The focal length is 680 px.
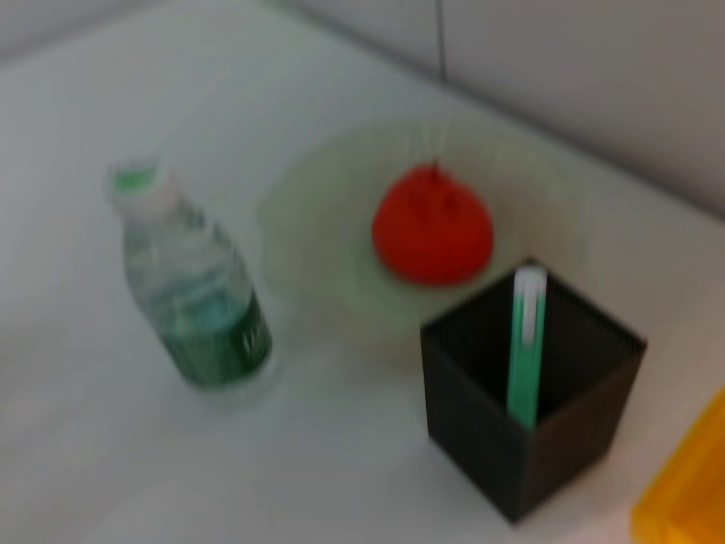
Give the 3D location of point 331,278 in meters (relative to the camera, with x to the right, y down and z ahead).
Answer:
(-0.028, 0.003, 0.486)

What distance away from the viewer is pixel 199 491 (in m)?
0.39

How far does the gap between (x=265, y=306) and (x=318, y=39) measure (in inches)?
14.86

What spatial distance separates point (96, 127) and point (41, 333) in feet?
0.84

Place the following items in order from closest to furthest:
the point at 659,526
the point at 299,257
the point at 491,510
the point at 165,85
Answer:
the point at 659,526 → the point at 491,510 → the point at 299,257 → the point at 165,85

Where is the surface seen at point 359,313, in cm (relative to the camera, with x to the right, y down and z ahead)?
(-0.7, 2.7, 46.4)

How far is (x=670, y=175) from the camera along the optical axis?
0.52 metres

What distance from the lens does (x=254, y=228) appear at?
21.10 inches

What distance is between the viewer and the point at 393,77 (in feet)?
2.19

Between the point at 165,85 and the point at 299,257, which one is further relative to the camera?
the point at 165,85

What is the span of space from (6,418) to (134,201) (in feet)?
0.72

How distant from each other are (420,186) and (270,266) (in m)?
0.13

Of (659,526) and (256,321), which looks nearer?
(659,526)

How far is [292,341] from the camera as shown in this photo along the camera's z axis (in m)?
0.45

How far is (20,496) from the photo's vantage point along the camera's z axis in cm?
39.7

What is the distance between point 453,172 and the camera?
51.3 cm

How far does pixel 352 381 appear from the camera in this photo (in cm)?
42.8

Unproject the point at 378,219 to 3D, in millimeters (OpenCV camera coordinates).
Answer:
(6, -37, 468)

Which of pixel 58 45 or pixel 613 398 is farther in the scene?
pixel 58 45

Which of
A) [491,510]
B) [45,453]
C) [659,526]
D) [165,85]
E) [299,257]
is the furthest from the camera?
[165,85]

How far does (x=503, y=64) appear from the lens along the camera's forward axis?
0.59 meters

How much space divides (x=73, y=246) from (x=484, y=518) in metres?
0.38

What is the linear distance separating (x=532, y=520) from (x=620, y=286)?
17.6 cm
